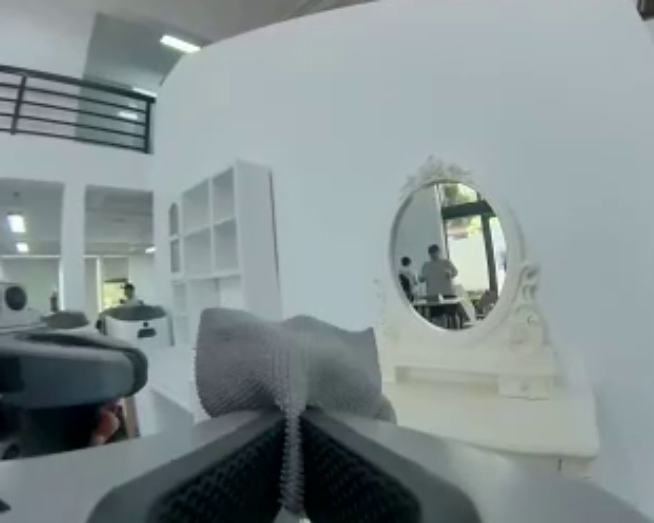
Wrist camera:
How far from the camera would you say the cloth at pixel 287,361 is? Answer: 0.4 feet
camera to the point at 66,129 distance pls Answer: 8.5 feet
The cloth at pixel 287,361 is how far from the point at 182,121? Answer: 10.8 feet
